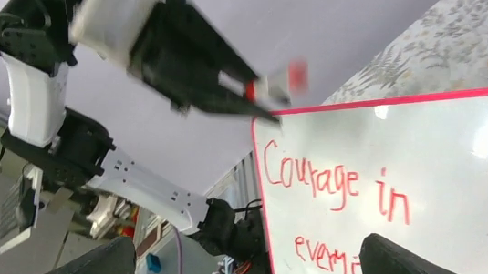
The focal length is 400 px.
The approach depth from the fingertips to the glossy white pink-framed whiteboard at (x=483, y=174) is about 11.1 centimetres.
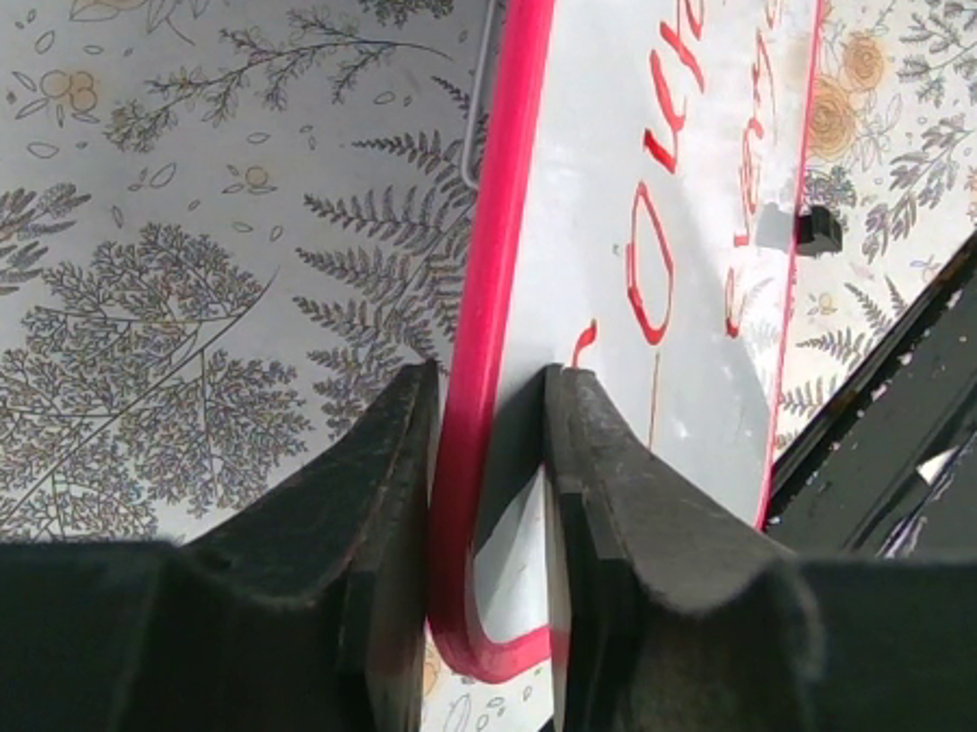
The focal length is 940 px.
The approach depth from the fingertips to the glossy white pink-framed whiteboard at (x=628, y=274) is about 3.6 centimetres.
